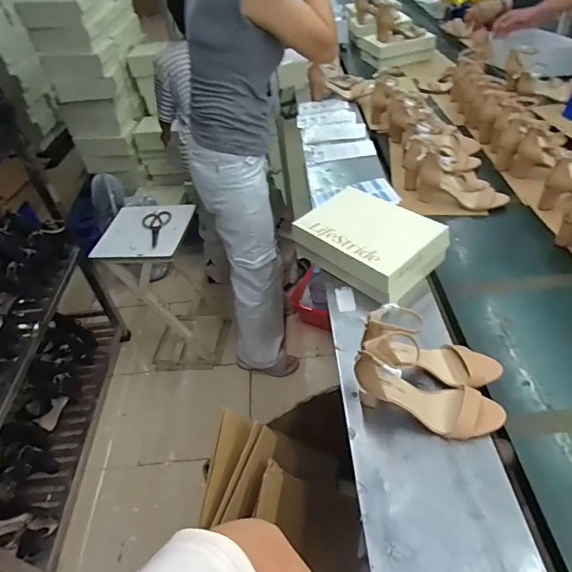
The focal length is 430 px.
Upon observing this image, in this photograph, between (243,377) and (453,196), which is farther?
(243,377)

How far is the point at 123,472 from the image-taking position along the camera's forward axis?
156.8 cm

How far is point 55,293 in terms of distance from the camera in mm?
1512

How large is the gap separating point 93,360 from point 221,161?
3.792ft

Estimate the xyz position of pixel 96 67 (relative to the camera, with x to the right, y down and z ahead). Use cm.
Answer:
(-98.3, -113.3, 223.2)

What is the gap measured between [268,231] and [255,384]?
2.320 feet

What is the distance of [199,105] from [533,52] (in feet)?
4.697

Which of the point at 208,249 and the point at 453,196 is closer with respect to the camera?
the point at 453,196

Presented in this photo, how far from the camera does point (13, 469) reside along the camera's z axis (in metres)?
1.364

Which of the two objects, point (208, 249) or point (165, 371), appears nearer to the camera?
point (165, 371)

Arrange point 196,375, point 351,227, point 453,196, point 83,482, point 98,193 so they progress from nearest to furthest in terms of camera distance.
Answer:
point 351,227
point 453,196
point 83,482
point 196,375
point 98,193

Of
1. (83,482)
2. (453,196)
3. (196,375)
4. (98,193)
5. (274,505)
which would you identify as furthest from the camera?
(98,193)

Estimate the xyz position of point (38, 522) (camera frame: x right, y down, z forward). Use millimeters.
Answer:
(-777, 741, 1352)

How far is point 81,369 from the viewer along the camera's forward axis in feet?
5.939

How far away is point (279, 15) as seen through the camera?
1053 millimetres

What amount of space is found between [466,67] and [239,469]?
69.76 inches

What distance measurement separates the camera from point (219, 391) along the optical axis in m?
1.799

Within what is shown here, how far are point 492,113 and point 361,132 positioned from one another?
1.446 ft

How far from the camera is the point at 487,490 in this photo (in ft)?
2.134

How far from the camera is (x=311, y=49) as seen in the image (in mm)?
1122

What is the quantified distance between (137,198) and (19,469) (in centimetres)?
146.7

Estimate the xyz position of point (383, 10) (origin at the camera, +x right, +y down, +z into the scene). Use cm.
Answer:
(48.9, -137.8, 215.3)

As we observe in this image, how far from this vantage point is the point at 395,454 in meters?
0.708
